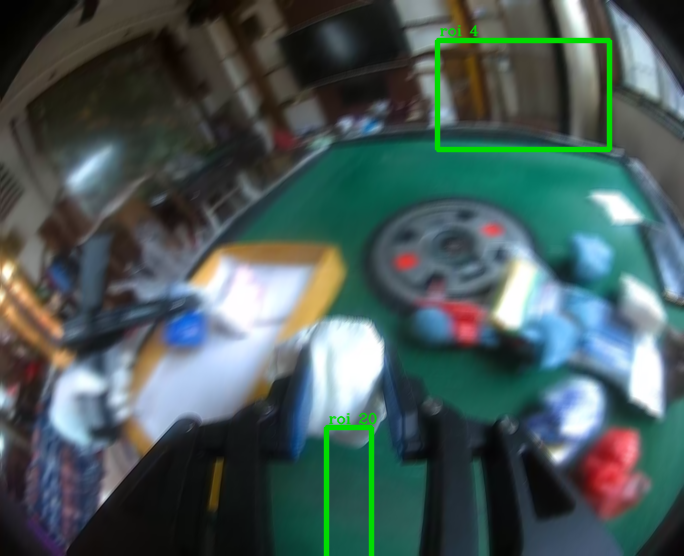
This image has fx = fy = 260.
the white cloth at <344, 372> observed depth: 0.109 metres
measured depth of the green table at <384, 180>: 0.442 metres
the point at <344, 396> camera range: 0.108 metres
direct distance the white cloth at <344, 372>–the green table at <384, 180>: 0.413 metres
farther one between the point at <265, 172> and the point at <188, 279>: the point at <265, 172>
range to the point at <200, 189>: 1.493 metres
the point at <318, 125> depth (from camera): 2.506 metres
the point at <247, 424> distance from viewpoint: 0.068 metres
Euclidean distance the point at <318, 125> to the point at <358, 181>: 2.611 metres
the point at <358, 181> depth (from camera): 0.470 metres
